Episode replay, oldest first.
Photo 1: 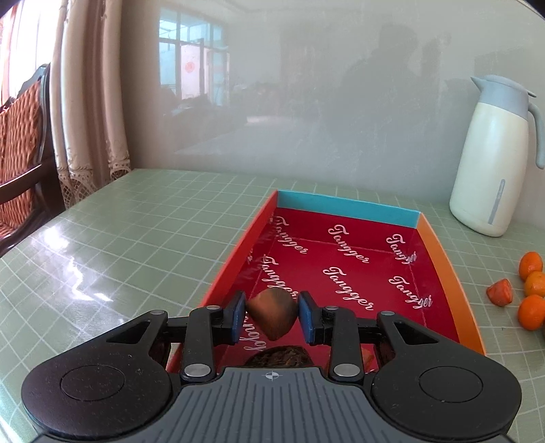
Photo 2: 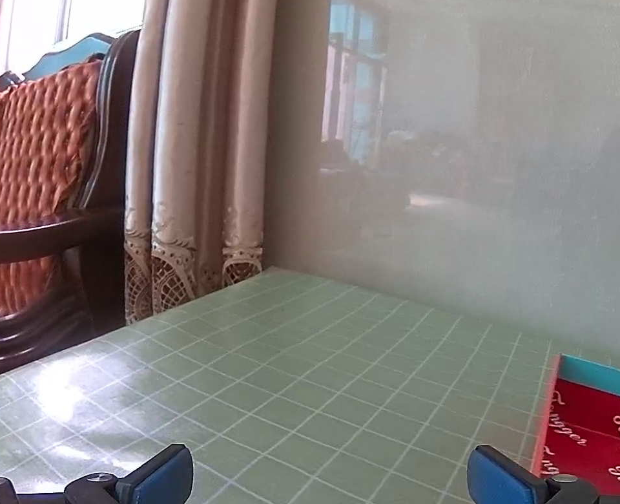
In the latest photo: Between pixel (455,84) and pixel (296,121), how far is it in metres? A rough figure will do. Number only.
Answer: 0.24
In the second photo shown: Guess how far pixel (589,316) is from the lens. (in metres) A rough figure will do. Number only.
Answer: 0.52
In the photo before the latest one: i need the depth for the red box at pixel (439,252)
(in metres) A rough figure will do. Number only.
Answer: 0.19
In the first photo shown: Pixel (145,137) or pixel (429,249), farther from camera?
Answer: pixel (145,137)
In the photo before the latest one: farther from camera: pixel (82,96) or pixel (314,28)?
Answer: pixel (82,96)
